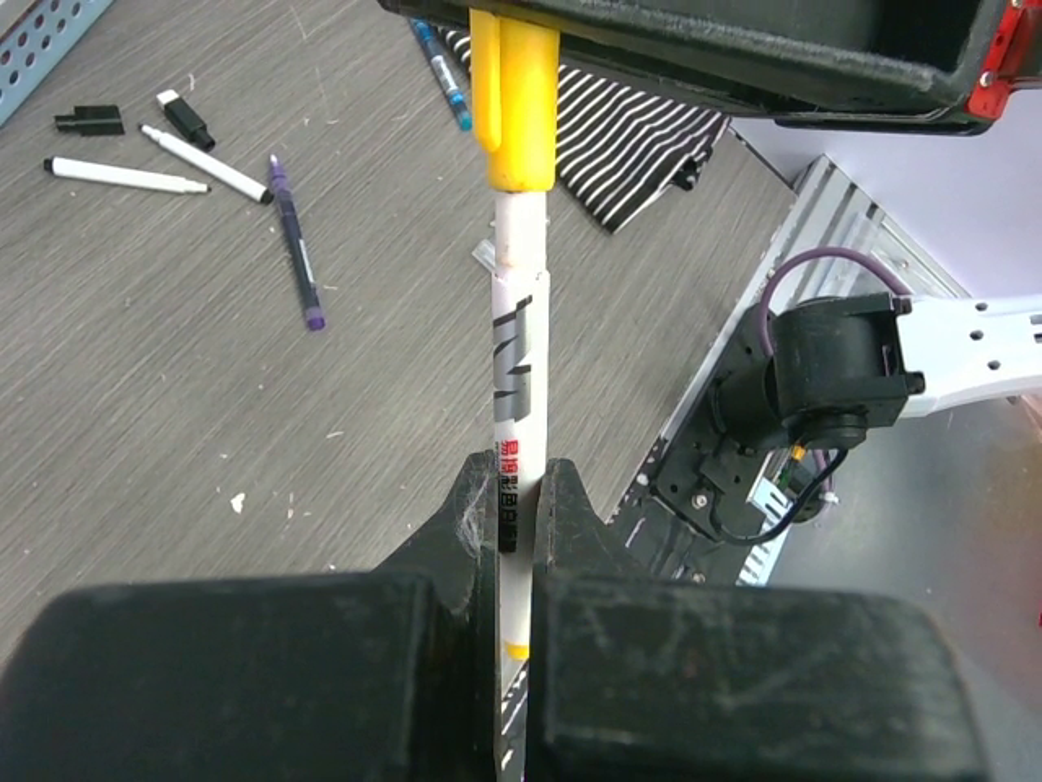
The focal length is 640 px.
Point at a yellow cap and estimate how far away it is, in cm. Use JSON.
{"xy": [515, 56], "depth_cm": 9.1}
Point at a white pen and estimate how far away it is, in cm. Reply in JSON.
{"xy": [222, 171], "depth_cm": 39.0}
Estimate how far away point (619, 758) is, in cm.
3.2
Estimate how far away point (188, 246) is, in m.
0.377
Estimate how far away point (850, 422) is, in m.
0.367
